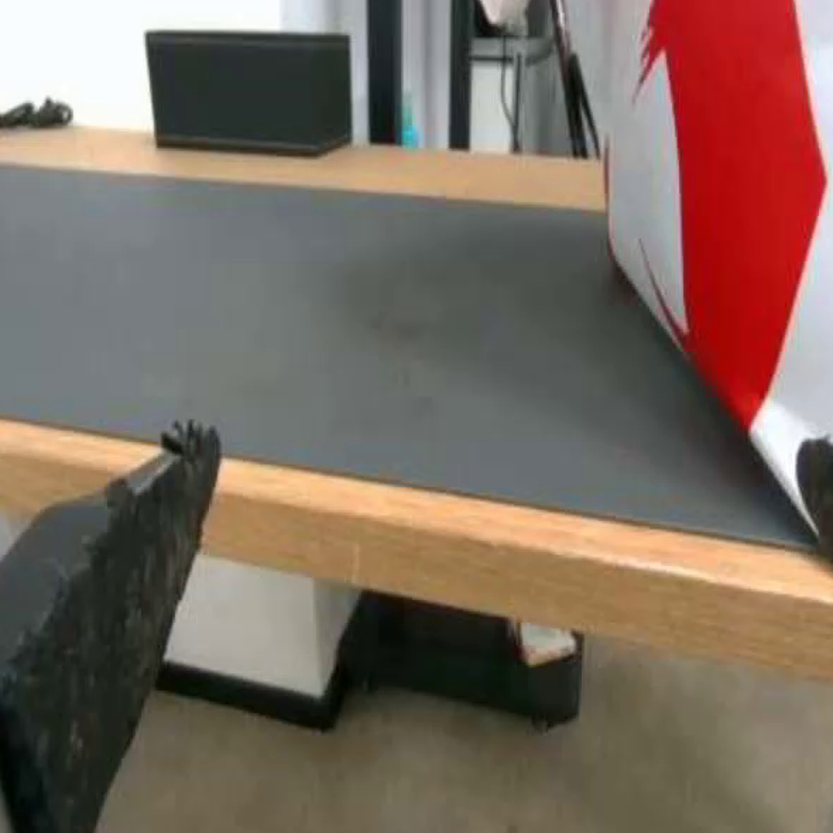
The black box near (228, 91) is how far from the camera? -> Around 75.5 cm.
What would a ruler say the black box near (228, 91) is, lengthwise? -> Around 22.2 cm.
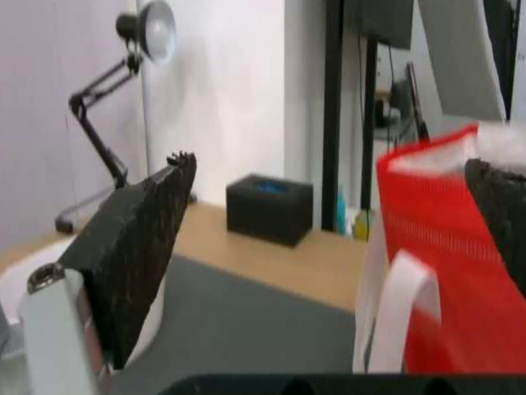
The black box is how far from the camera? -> Around 78.5 cm.
